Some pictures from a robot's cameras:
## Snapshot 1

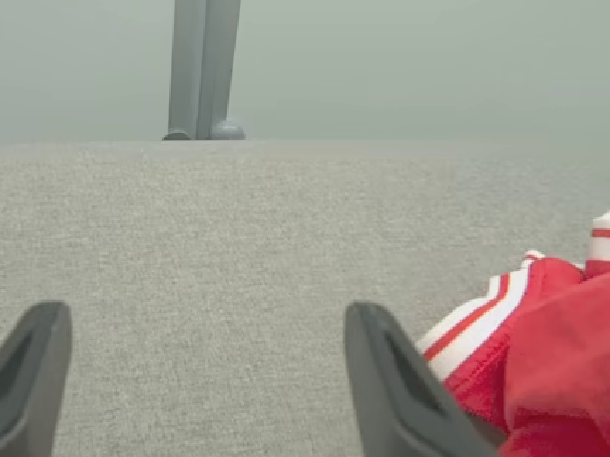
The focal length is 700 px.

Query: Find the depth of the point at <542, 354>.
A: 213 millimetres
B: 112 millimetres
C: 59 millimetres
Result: A
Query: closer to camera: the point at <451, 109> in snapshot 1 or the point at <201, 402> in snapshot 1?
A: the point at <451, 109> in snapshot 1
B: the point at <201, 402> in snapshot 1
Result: B
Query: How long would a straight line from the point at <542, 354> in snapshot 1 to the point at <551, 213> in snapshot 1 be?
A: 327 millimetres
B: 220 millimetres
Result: B
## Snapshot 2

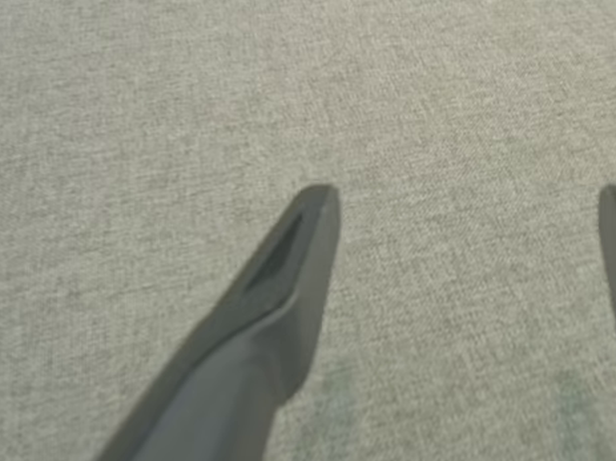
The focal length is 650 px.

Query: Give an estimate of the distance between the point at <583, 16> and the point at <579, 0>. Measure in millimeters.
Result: 10 millimetres
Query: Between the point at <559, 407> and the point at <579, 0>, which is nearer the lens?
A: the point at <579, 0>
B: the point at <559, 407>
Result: B
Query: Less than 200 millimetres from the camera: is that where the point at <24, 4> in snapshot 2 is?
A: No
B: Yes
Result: A
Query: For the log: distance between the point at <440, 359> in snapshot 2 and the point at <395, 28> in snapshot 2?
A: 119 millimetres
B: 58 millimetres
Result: A
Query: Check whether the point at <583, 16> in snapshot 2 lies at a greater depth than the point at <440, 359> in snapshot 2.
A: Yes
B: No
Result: A
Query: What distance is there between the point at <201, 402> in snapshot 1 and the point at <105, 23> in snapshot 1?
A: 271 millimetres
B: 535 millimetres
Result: B
